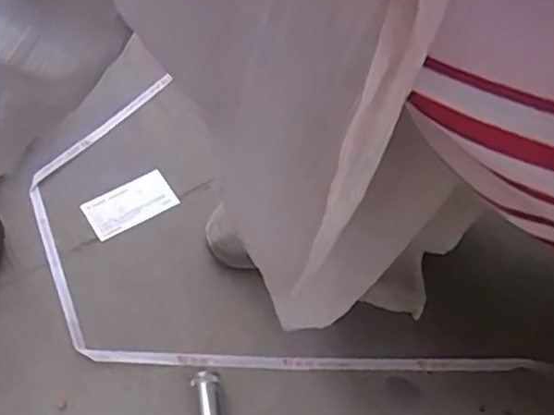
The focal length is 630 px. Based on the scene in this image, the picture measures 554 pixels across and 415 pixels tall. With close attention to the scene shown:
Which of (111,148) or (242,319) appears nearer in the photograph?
(242,319)

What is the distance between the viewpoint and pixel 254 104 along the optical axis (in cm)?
28.6

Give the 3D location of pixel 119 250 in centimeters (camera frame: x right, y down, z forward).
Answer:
(-15.7, 4.3, 61.8)

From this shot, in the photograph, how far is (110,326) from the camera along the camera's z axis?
1.845 ft

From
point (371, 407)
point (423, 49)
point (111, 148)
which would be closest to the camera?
point (423, 49)

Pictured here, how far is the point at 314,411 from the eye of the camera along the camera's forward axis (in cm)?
54.0

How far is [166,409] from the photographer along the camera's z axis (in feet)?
1.721

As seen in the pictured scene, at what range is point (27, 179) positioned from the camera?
0.647 metres

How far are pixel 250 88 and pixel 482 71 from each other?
96 millimetres

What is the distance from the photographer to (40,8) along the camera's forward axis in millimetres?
329

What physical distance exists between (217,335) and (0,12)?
331 mm

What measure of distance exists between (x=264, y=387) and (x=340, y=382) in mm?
69

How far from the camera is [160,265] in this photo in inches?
23.99

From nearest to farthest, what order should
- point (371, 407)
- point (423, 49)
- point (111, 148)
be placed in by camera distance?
point (423, 49)
point (371, 407)
point (111, 148)

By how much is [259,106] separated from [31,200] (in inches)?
16.94

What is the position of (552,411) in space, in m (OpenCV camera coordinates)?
(0.238, 0.179, 0.554)

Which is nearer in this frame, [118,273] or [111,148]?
[118,273]

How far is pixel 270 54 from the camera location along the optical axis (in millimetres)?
259

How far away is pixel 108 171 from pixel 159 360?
22.4 centimetres

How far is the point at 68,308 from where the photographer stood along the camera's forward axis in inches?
22.51

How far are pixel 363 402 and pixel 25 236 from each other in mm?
378

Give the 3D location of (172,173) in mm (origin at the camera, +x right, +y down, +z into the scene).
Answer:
(-112, -34, 672)
